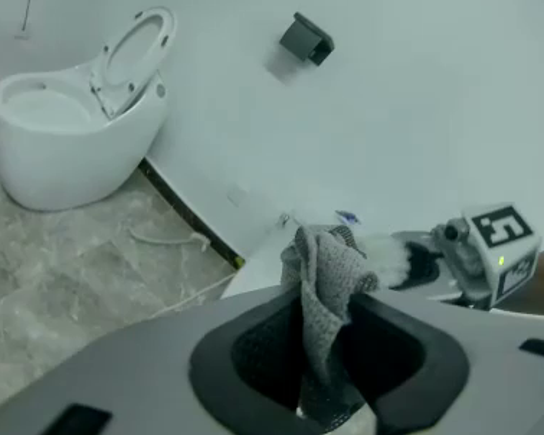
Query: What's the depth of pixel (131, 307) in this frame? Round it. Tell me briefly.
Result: About 75 cm from the camera.
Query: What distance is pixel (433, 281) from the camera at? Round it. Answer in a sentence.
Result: It's 18 cm away.
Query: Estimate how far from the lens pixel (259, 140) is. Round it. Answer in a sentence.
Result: The depth is 91 cm.
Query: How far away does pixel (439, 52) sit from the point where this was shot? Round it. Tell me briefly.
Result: Around 52 cm.
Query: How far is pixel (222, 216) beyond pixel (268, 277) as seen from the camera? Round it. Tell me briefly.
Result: About 42 cm.
